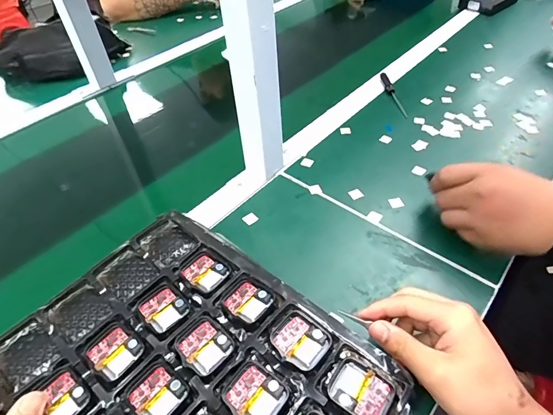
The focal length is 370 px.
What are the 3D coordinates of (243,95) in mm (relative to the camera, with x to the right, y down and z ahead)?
(-40, -132, 440)

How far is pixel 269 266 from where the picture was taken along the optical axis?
434mm

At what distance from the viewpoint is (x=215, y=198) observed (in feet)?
1.648

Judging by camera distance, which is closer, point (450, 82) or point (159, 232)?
point (159, 232)

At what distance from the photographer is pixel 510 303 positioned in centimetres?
53.2

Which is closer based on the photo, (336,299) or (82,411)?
(82,411)

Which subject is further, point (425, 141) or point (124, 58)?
point (124, 58)

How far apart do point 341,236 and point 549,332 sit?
34.3 centimetres

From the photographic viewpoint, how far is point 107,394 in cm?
28.0

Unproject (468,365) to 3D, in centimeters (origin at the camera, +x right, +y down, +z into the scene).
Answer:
(14.1, 11.6, 27.4)

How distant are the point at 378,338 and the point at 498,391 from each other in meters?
0.089

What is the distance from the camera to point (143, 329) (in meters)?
0.316

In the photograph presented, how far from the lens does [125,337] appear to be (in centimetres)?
31.2

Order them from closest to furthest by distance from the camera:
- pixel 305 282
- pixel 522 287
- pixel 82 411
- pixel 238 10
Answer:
pixel 82 411 < pixel 238 10 < pixel 305 282 < pixel 522 287

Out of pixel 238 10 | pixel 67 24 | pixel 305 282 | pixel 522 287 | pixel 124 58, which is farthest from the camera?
pixel 124 58

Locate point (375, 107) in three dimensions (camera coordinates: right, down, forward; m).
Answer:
(0.170, -0.172, 0.635)

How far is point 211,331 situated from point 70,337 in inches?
4.81

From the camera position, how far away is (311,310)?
12.26 inches

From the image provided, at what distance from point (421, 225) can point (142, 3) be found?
94.3 cm

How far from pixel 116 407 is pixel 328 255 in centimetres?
25.5

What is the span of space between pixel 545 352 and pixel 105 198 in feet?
3.292

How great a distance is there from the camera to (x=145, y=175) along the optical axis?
90.0 centimetres

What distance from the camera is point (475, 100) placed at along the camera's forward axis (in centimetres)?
63.4
